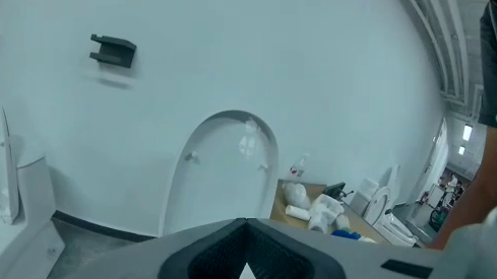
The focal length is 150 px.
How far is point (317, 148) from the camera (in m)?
0.861
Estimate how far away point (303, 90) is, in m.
0.716
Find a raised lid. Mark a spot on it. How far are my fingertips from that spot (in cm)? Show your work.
Where the fingertips would meet: pixel (252, 215), depth ~ 11.0 cm
Raised lid: pixel (220, 175), depth ~ 49.7 cm
Forward = object depth - fingertip depth = 49.7 - 11.0 = 38.7 cm
Right of the fingertips ~ -8.0 cm
Down from the fingertips ~ 4.5 cm
Total distance = sqrt(forward**2 + right**2 + down**2) = sqrt(38.7**2 + (-8.0)**2 + 4.5**2) = 39.8 cm
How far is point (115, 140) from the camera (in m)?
0.584
